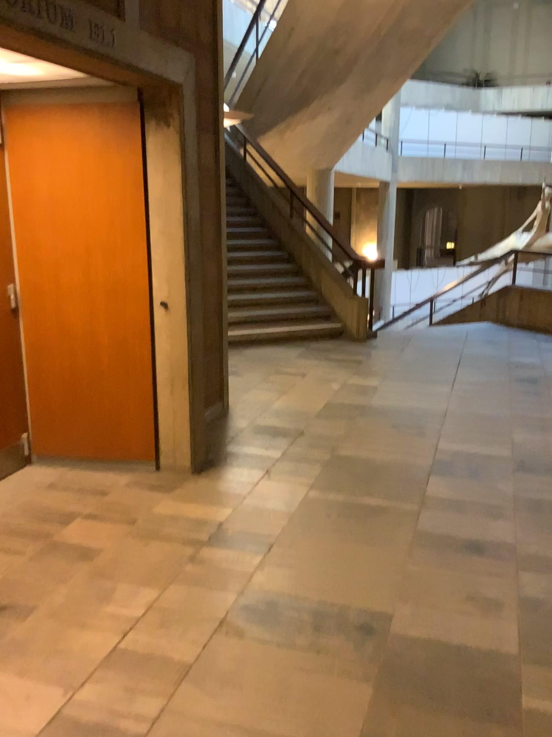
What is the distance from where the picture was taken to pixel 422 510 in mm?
3512

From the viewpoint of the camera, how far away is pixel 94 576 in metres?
2.88

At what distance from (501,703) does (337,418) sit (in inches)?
115

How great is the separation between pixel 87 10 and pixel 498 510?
296cm

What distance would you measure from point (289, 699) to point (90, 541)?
139 centimetres

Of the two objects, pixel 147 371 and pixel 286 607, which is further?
pixel 147 371

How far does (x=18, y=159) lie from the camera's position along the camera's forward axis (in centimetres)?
360

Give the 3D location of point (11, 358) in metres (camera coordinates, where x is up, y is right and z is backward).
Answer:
(0.06, -1.49, -3.83)

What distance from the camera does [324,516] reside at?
3442 mm

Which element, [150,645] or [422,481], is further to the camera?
[422,481]

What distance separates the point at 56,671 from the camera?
229 centimetres

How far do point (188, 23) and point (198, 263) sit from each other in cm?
154

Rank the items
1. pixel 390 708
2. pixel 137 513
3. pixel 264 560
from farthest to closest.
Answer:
1. pixel 137 513
2. pixel 264 560
3. pixel 390 708

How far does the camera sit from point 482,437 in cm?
458

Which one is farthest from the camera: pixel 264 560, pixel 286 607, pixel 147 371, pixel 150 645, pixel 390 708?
pixel 147 371

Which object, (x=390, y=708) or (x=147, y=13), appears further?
(x=147, y=13)

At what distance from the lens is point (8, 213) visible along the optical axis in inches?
144

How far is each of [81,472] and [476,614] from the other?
7.77 ft

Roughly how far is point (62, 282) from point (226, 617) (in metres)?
2.08

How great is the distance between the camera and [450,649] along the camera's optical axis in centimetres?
240

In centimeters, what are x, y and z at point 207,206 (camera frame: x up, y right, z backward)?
(90, -38, -376)

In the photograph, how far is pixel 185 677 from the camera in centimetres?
226

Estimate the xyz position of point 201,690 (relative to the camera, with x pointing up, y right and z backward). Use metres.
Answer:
(-1.04, -0.24, -2.20)
